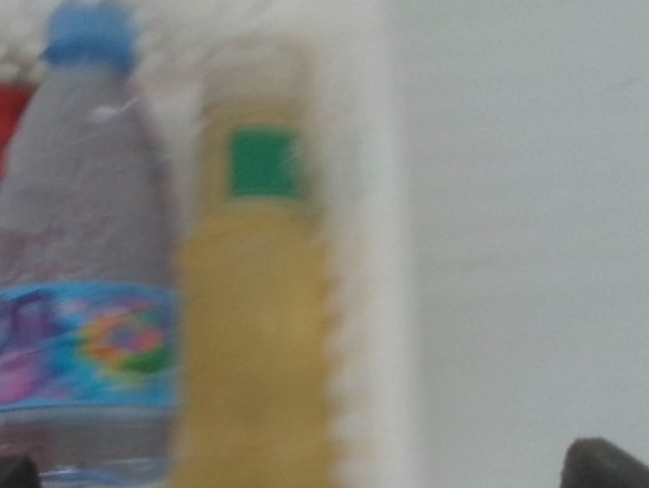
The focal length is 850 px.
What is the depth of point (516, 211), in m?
0.375
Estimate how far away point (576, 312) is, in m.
0.367
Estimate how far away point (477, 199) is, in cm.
37.5
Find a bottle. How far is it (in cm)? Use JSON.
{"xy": [75, 378], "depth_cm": 26.0}
